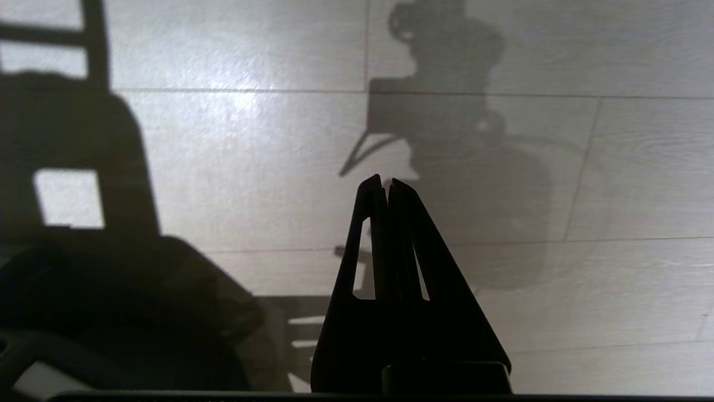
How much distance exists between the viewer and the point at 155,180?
0.417 m

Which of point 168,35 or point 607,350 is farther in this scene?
point 607,350

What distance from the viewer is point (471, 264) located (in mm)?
501

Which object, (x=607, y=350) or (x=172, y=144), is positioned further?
(x=607, y=350)

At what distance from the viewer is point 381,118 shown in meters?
0.415

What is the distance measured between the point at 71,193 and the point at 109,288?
0.435 ft

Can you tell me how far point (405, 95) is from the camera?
40.8cm

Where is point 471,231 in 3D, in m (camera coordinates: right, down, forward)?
(0.154, 0.038, 0.481)

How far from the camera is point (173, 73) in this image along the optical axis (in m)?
0.377

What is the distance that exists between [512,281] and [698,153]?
29.9 cm

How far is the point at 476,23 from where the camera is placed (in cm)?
38.7

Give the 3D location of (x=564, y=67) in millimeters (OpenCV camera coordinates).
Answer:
(244, -159, 414)

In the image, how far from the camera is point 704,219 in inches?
20.23

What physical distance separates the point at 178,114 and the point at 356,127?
0.198 meters

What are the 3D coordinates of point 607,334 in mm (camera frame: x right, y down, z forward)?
(414, 216, 580)

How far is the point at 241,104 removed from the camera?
39.5 centimetres

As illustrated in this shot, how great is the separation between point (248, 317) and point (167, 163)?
9.20 inches

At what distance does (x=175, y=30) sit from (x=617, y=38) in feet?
1.609

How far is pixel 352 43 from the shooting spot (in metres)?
0.383

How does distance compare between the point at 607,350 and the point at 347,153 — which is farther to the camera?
the point at 607,350

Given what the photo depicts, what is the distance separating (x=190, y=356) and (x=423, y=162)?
1.402 ft
